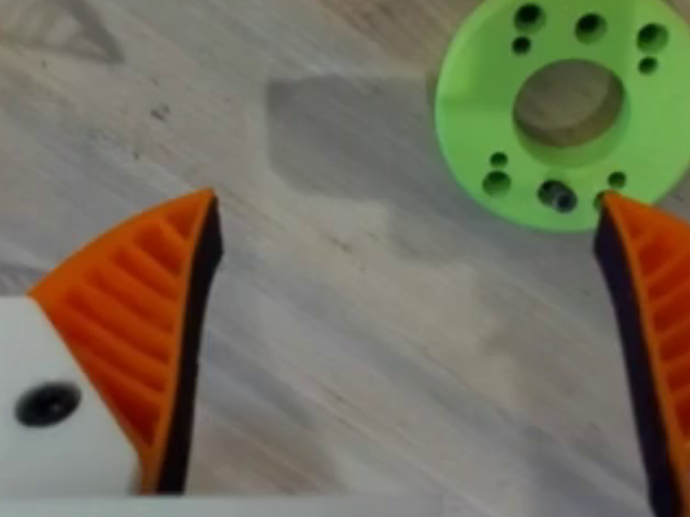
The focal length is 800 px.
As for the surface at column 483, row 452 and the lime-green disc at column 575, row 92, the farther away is the surface at column 483, row 452.
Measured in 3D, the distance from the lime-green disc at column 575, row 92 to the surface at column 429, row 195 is 7 centimeters.
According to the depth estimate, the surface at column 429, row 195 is 30 centimeters from the camera.
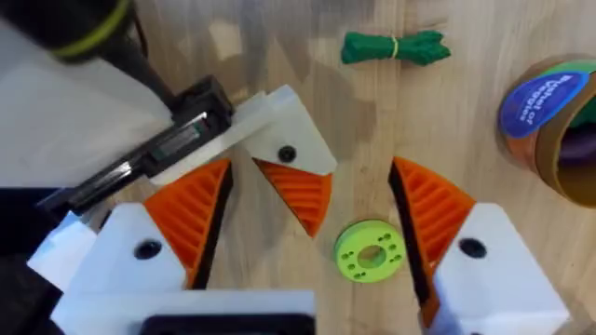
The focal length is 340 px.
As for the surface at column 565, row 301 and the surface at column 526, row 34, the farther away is the surface at column 565, row 301.
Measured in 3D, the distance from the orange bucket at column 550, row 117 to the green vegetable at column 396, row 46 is 15 centimeters.
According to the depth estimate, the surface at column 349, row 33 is 33 centimeters from the camera.
